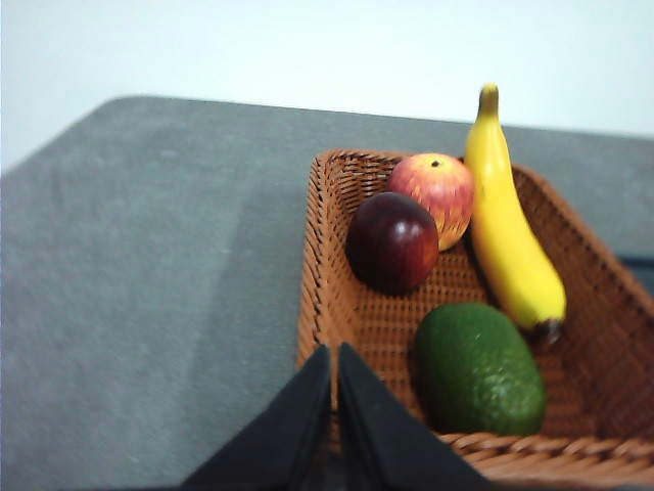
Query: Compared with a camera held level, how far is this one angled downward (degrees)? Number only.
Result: 32
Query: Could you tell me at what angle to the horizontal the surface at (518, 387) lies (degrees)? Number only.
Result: 24
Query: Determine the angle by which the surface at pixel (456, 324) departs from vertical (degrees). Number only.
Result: 66
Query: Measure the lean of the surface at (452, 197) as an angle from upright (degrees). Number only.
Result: 30
